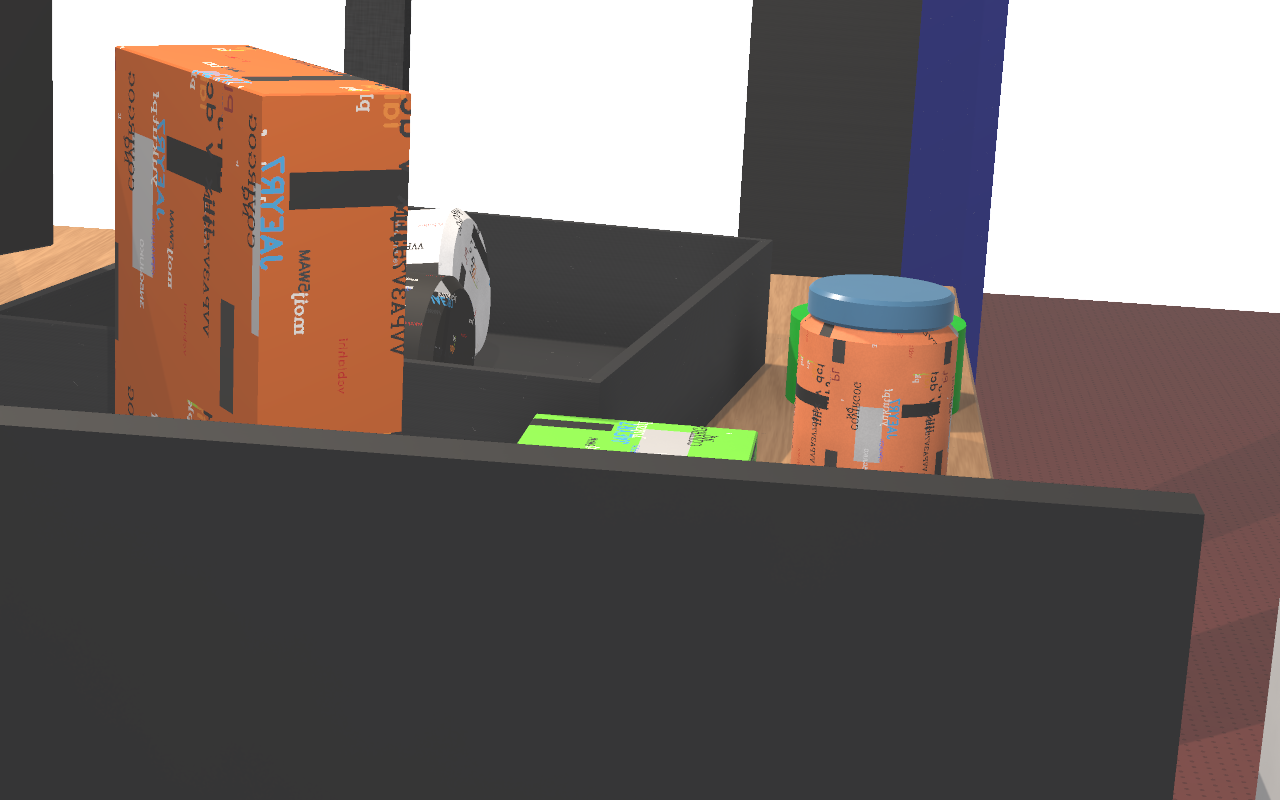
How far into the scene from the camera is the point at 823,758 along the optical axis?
2.117ft

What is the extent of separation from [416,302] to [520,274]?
27.6 cm

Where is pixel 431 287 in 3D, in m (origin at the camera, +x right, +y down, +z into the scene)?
(-0.104, -0.056, 1.199)

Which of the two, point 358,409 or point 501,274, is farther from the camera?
point 501,274

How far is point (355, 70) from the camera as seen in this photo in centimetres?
389.7

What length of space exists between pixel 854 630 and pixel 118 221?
20.02 inches

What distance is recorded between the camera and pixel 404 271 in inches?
36.71

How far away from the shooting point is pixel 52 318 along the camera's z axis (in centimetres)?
117.9

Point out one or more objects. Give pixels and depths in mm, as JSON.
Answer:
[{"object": "box", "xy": [258, 239], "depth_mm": 900}]

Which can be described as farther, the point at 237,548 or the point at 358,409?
the point at 358,409

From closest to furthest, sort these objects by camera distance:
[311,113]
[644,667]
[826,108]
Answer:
[644,667], [311,113], [826,108]

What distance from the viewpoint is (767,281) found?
142.4 centimetres

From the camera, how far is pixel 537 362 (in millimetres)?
1402

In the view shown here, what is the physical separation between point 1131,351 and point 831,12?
2.856m

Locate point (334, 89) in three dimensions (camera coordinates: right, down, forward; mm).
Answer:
(-115, -117, 911)

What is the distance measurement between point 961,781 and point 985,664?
0.110 feet

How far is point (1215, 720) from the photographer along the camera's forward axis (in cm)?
300.3

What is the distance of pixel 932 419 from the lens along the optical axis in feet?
3.776
